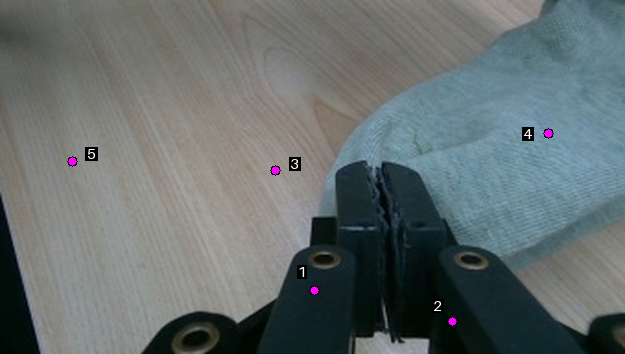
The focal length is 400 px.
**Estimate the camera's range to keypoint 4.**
109 millimetres

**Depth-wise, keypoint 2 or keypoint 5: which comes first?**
keypoint 2

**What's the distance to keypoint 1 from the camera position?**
63 millimetres

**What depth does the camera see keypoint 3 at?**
166 millimetres

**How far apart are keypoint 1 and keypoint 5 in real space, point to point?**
150 millimetres

